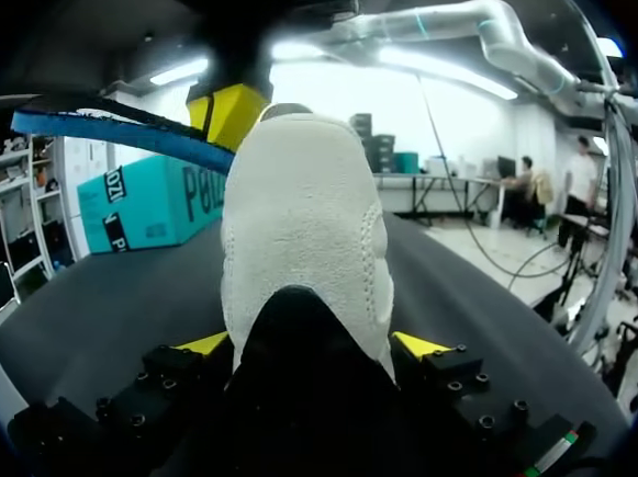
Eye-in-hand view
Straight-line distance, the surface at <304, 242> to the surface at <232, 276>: 1.1 inches.
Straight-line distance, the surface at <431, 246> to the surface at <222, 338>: 11.1 inches.
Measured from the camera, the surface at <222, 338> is 3.6 inches away.
